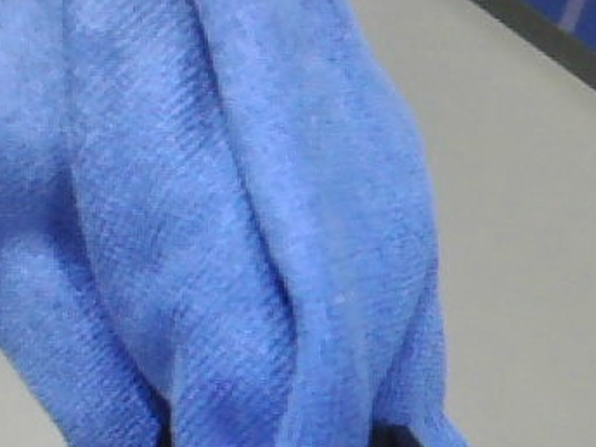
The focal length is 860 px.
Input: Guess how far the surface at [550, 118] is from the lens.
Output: 4.5 feet
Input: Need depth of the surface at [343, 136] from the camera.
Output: 0.4 feet
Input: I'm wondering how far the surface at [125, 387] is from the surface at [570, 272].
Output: 3.9 feet
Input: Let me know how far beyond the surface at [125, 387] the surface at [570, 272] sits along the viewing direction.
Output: 3.7 feet
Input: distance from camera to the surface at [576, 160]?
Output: 4.4 feet
